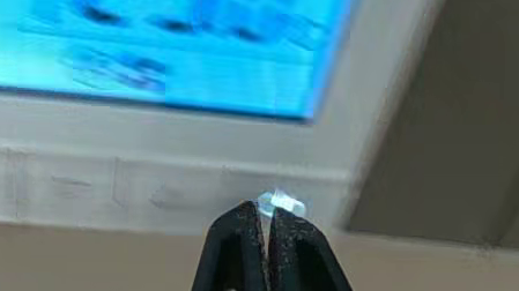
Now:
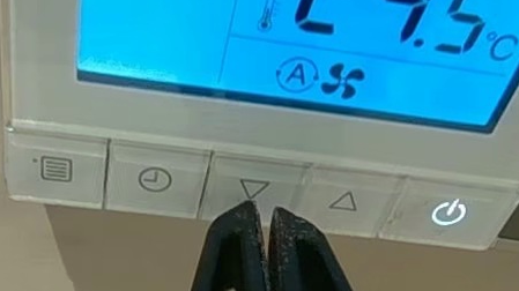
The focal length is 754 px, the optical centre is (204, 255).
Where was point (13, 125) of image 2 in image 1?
out of view
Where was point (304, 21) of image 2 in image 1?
[85, 10]
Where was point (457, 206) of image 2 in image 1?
[290, 200]
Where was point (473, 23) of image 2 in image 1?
[270, 10]
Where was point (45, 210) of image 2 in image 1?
out of view
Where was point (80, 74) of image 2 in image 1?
out of view
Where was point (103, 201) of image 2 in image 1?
out of view
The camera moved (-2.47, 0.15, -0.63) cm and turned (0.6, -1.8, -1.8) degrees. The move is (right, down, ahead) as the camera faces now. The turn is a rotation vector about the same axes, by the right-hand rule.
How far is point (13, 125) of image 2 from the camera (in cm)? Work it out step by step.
In image 1: out of view, so can't triangulate
Depth ≈ 11.2 cm
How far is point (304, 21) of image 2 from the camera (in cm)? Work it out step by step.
In image 1: (85, 10)
Lens distortion: small
Corrected for the turn = (85, 10) rotated by (-0.6, 1.8, 1.8) degrees = (117, 17)
Parallax in x = 117 - 304 = -187 px
Pixels from centre = 117 - 204 = -87 px
Depth = (focal length * move right - pixels from centre * move ahead) / parallax = (754 * (-2.47) - (-87) * (-0.63)) / (-187) = (-1862.38 - 54.81) / (-187) = -1917.19 / (-187) = 10.3 cm
